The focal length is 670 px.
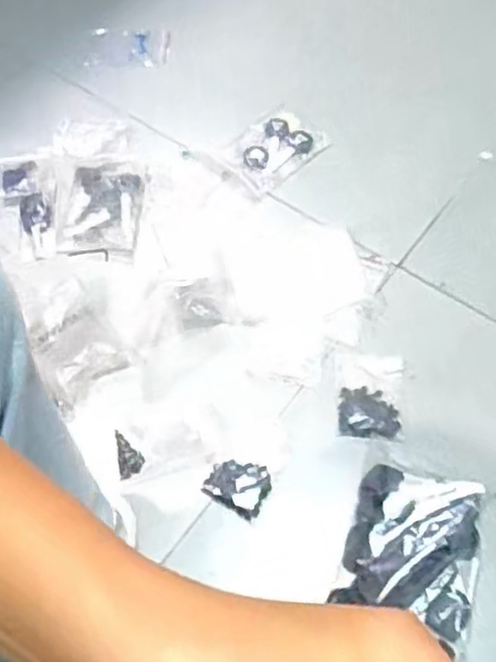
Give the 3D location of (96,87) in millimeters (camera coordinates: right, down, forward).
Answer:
(-227, -366, 1000)

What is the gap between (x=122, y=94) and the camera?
102.2 centimetres

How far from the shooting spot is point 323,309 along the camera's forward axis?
0.744 m

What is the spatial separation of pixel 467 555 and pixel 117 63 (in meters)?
0.786

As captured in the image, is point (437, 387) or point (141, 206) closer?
point (437, 387)

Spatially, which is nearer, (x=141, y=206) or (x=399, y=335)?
(x=399, y=335)

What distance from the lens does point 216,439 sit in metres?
0.667

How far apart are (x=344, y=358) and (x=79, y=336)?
287mm

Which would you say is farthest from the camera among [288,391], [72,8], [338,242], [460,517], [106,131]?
[72,8]

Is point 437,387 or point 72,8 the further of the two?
point 72,8

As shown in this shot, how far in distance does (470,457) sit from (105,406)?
0.363 meters

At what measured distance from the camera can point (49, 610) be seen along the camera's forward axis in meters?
0.163

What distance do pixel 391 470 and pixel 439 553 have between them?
0.085m

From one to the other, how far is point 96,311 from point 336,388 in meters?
0.276

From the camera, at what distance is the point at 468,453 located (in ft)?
2.182

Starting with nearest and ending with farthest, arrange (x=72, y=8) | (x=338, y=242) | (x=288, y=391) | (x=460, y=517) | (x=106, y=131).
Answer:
(x=460, y=517)
(x=288, y=391)
(x=338, y=242)
(x=106, y=131)
(x=72, y=8)

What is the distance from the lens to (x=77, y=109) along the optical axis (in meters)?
1.035

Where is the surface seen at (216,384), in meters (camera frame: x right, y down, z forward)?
(-0.033, 0.055, 0.700)

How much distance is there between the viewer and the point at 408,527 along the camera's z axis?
1.975ft

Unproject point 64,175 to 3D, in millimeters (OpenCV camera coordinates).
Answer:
(-230, -195, 834)

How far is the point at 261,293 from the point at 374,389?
163 millimetres

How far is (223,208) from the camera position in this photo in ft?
2.665

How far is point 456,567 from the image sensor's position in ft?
1.986
